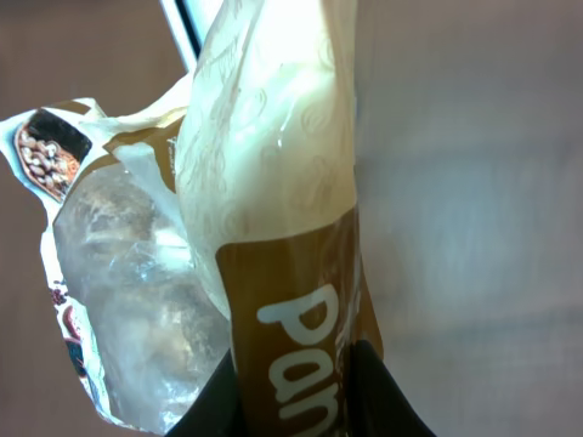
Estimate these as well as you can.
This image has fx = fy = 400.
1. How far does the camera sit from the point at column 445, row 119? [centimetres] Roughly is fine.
It's 26 centimetres away.
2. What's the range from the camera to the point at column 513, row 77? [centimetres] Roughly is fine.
The point at column 513, row 77 sits about 25 centimetres away.
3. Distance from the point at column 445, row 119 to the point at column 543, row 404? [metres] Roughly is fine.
roughly 0.19 metres
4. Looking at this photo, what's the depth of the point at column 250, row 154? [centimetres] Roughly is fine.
I'd say 6 centimetres.
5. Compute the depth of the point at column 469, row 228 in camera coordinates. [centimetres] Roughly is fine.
About 25 centimetres from the camera.
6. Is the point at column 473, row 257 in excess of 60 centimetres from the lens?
nope
